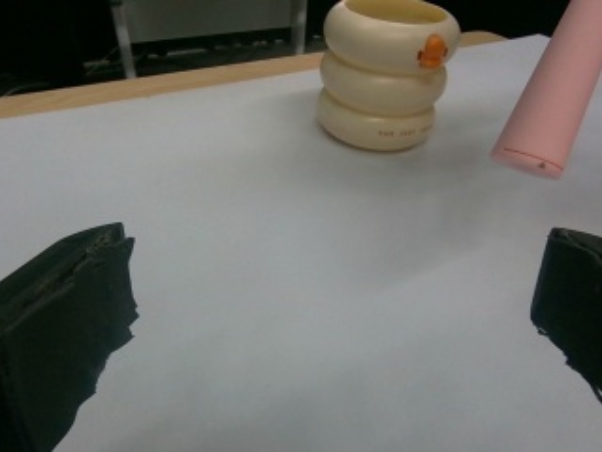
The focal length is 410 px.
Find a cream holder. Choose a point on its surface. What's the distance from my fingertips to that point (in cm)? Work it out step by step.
Where the fingertips would meet: pixel (328, 253), depth ≈ 11.4 cm
Cream holder: pixel (392, 36), depth ≈ 27.9 cm
Forward = object depth − fingertip depth = 27.9 − 11.4 = 16.5 cm
Right of the fingertips ≈ 5.8 cm
Down from the fingertips ≈ -13.7 cm
Distance = √(forward² + right² + down²) = √(16.5² + 5.8² + (-13.7)²) = 22.2 cm
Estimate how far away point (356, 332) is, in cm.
20.8
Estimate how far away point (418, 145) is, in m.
0.352
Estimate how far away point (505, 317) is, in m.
0.221
